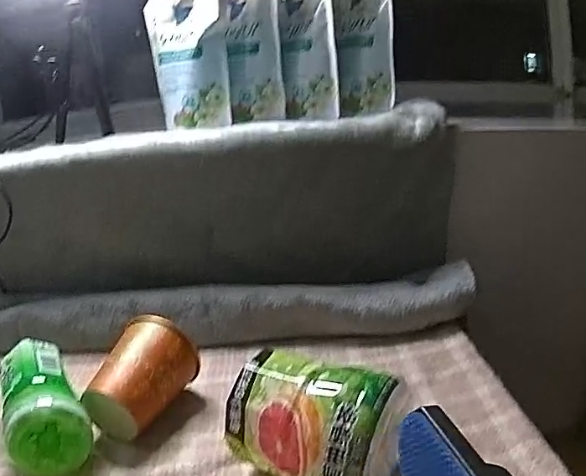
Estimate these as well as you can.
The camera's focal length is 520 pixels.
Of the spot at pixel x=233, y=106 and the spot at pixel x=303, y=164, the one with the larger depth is the spot at pixel x=233, y=106.
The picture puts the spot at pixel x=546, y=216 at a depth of 541 mm.
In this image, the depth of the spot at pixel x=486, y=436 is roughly 339 mm.
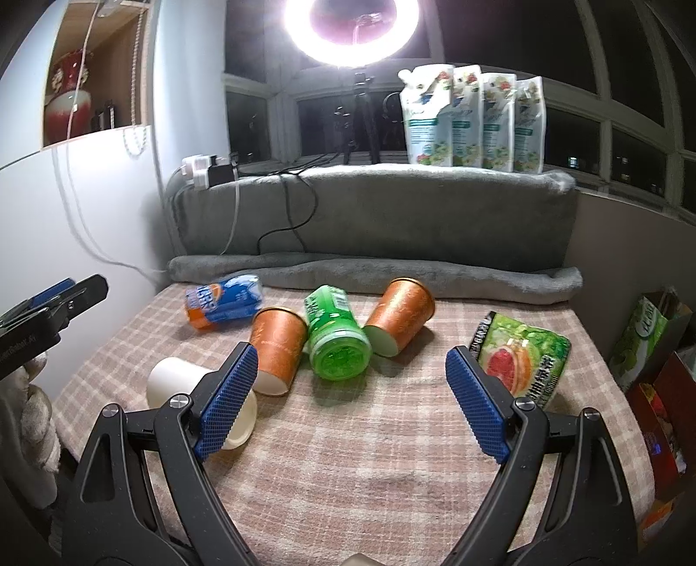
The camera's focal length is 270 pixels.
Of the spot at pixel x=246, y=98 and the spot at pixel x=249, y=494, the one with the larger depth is the spot at pixel x=246, y=98.
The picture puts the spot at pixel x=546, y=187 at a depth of 329 mm.
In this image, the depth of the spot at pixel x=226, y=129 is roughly 709 mm.
